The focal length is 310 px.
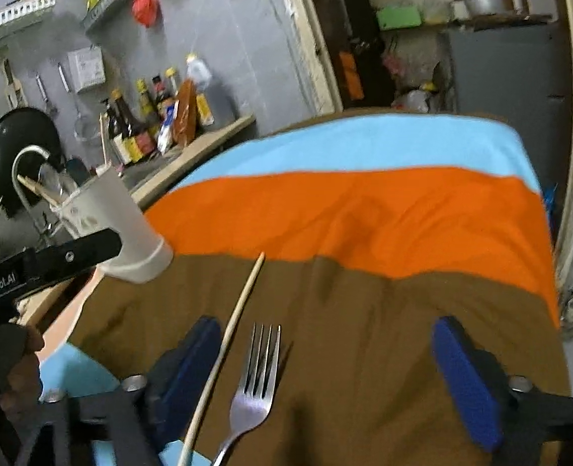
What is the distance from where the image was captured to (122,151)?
3.009 feet

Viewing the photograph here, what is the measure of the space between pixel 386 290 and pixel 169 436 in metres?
0.158

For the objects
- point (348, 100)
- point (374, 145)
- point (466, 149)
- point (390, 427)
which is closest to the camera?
point (390, 427)

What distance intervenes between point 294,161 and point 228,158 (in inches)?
6.11

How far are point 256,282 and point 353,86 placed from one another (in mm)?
1368

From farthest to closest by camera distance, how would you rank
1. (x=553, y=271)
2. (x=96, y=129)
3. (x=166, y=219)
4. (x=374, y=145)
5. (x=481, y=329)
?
(x=96, y=129), (x=166, y=219), (x=374, y=145), (x=553, y=271), (x=481, y=329)

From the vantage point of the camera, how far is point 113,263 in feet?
1.047

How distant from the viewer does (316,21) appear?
0.668 metres

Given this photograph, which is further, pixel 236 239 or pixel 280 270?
pixel 236 239

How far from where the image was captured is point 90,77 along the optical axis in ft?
2.690

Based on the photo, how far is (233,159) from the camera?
1.635 feet

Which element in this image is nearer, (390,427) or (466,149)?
(390,427)

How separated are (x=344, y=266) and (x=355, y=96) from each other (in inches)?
54.03

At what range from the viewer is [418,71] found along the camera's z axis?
155.2cm

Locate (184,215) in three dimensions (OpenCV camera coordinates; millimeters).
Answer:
(-137, -23, 400)

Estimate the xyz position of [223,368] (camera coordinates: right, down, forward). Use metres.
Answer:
(-0.041, 0.084, 0.179)

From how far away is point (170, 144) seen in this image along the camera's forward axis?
0.900 meters

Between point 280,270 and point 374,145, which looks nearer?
point 280,270

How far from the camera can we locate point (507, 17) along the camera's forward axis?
0.672 meters

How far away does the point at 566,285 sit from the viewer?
0.728 meters

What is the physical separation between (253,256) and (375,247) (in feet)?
0.345

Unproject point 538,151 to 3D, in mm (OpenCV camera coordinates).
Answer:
(925, -315, 844)

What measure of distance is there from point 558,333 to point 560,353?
18 millimetres
